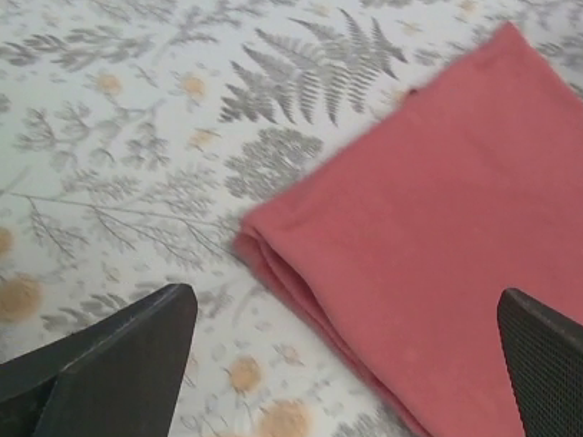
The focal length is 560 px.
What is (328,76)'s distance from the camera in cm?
43.0

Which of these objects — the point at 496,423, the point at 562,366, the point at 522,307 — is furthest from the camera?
the point at 496,423

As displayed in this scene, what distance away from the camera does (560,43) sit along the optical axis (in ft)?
1.523

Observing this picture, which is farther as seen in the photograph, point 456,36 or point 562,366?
point 456,36

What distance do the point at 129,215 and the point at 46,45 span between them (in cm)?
14.8

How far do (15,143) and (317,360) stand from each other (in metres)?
0.243

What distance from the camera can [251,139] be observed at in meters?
0.403

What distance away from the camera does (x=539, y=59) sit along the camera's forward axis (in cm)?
42.9

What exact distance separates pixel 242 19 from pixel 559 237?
0.949 ft

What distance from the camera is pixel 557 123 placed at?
41.6 centimetres

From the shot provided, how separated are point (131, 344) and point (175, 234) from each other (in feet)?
0.863

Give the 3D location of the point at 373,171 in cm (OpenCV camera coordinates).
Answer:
(5.5, -3.2, 37.6)

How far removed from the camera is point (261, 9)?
1.477 ft

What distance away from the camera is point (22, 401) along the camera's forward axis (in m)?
0.077

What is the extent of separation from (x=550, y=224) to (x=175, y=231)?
0.260 m

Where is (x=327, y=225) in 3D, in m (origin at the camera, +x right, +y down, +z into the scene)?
(0.023, 0.005, 0.350)

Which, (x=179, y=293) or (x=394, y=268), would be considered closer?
(x=179, y=293)

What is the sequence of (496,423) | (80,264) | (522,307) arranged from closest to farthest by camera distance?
(522,307) < (496,423) < (80,264)

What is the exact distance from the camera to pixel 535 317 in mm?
115

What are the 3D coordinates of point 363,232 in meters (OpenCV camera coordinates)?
(0.046, 0.009, 0.355)

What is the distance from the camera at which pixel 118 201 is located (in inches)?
14.83

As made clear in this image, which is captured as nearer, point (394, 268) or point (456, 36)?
point (394, 268)

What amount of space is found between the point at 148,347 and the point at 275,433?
0.229 m
